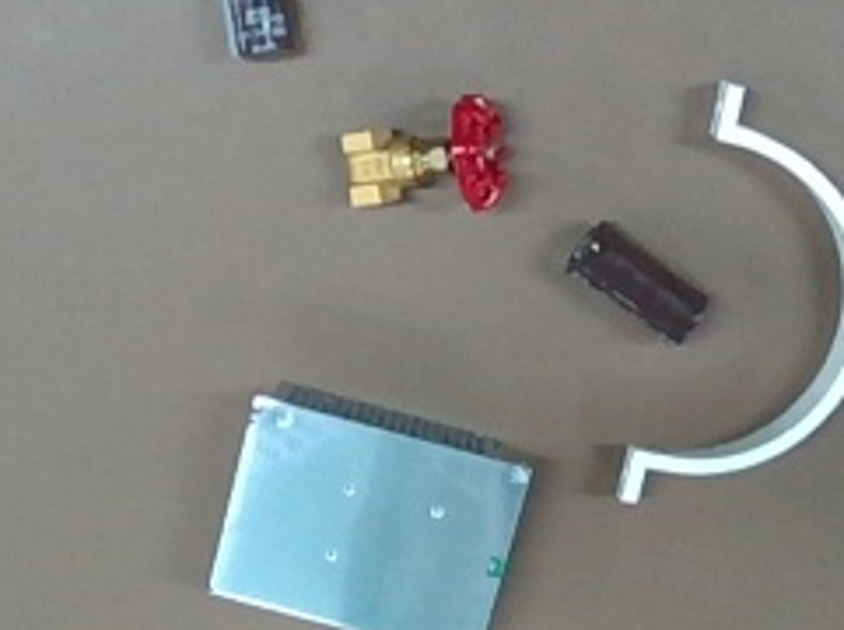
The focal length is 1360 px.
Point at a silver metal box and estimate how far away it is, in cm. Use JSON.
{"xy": [376, 526], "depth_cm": 62.2}
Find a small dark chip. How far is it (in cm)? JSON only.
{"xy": [257, 1], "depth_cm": 60.6}
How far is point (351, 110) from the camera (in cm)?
63.3
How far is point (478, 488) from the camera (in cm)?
61.8
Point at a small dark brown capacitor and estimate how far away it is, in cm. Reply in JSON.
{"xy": [639, 285], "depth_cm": 61.1}
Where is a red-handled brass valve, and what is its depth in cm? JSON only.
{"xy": [425, 159], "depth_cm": 61.1}
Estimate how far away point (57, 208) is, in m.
0.65
